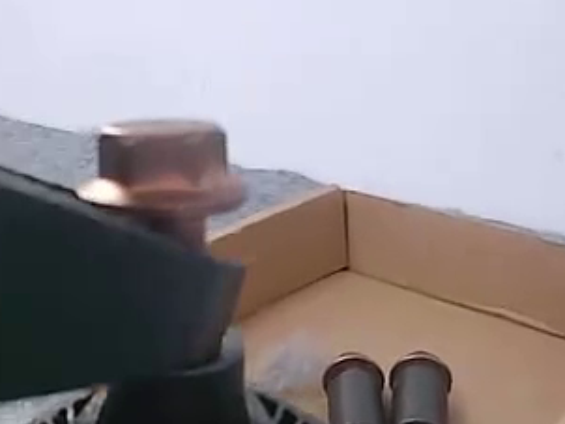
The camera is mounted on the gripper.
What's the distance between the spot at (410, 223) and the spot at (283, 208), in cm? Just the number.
5.5
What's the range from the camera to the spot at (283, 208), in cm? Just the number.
34.0
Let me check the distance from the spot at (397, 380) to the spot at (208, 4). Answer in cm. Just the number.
30.1
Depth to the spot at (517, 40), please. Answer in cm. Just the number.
41.8
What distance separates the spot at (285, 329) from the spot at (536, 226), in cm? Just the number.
17.5
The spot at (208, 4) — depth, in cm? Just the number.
50.1
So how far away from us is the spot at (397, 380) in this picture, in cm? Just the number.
27.1
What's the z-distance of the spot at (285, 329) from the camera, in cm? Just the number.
32.7
